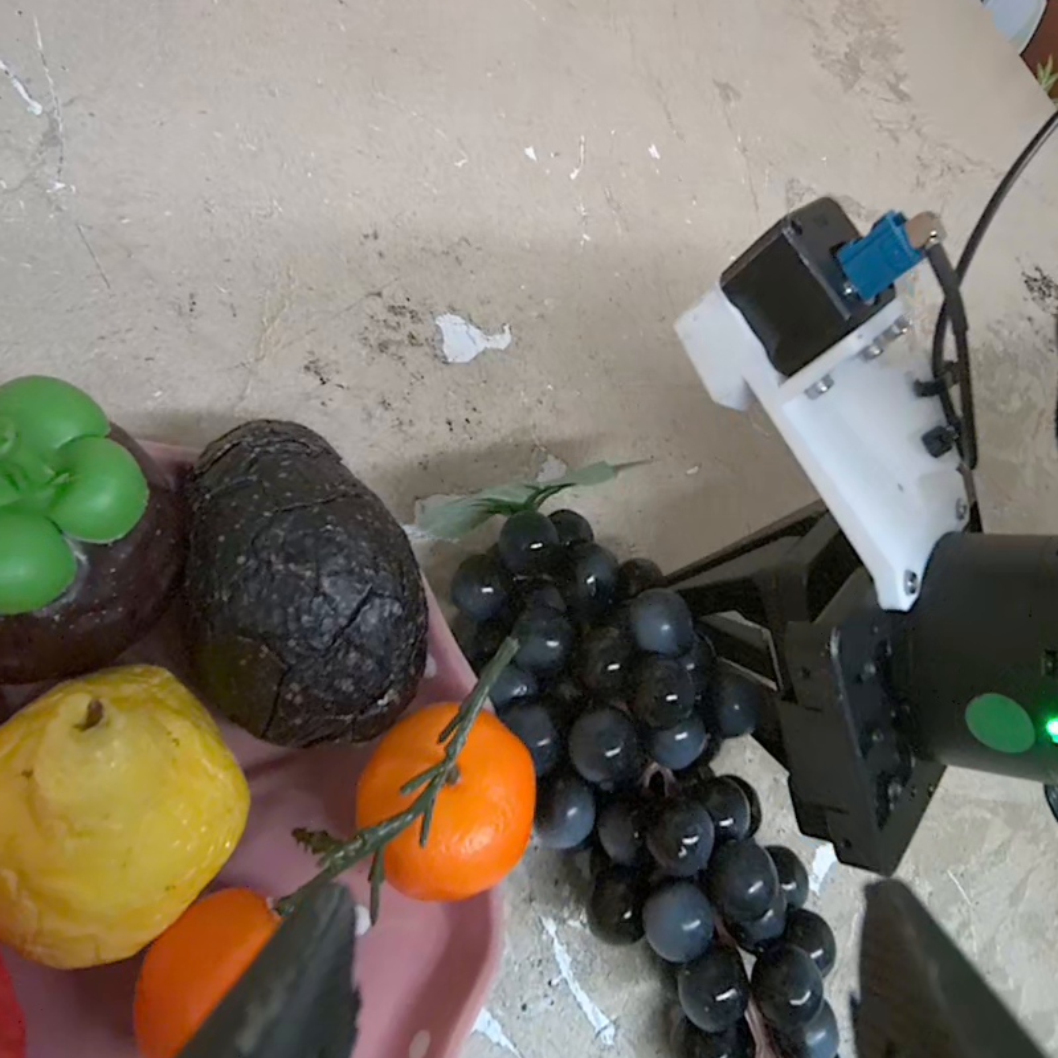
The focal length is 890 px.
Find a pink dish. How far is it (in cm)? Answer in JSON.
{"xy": [433, 946], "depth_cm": 22.8}
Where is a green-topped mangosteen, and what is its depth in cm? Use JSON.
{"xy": [27, 526], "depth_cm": 18.2}
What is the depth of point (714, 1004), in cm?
22.1
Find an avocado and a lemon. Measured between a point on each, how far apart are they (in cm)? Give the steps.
Avocado: pixel (301, 576), depth ≈ 20.3 cm
Lemon: pixel (98, 801), depth ≈ 16.7 cm
Offset across the image ≈ 4.3 cm
Depth offset = 20.3 − 16.7 = 3.6 cm
Straight-line distance = √(offset across the image² + depth offset²) = √(4.3² + 3.6²) = 5.6 cm
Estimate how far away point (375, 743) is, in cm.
24.3
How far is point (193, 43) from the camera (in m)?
0.35
